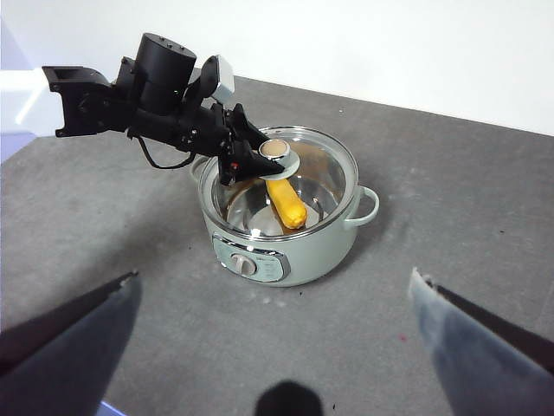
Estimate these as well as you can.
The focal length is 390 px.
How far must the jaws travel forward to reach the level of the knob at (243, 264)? Something like 357 millimetres.
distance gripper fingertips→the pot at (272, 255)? 386 millimetres away.
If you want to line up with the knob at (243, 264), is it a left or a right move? The knob at (243, 264)? left.
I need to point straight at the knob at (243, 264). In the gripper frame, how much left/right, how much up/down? Move the gripper 55 millimetres left and 197 millimetres down.
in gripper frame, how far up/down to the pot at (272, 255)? The up/down move of the end effector in its own frame that lines it up with the pot at (272, 255) is 175 millimetres down.
